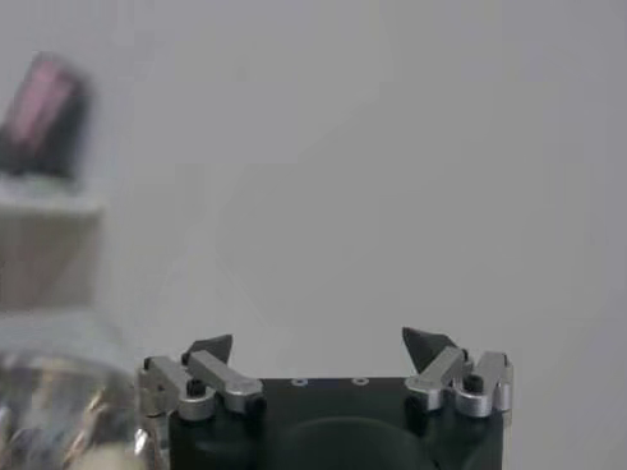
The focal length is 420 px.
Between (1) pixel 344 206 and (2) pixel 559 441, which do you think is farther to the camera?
(1) pixel 344 206

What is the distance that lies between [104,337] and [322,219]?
0.590m

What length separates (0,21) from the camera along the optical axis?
43.24 inches

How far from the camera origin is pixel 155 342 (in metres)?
0.742

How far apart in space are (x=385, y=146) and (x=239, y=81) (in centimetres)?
28.5

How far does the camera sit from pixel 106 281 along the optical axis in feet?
2.798

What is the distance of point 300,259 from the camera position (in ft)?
1.778

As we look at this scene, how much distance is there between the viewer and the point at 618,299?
0.351 metres

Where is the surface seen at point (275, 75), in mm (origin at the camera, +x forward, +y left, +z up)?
(591, 54, 222)

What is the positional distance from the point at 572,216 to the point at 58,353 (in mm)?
831

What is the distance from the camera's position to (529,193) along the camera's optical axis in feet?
1.283

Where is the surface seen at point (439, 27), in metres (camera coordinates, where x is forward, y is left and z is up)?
(0.452, -0.133, 0.220)

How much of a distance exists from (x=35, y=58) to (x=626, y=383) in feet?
4.216

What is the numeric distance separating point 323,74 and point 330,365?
1.186 feet

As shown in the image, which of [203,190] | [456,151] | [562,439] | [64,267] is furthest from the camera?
[64,267]

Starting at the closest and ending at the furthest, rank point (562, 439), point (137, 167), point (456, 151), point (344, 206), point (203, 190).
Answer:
1. point (562, 439)
2. point (456, 151)
3. point (344, 206)
4. point (203, 190)
5. point (137, 167)

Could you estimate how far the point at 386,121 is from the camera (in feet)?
1.571

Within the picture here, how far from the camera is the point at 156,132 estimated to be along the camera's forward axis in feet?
2.553

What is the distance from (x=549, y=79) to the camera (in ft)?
1.269

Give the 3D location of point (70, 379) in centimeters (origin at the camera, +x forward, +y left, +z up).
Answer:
(42.1, 25.1, -14.9)

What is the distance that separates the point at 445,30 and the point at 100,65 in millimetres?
763

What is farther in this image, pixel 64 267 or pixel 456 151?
pixel 64 267

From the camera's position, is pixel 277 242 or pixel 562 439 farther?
pixel 277 242
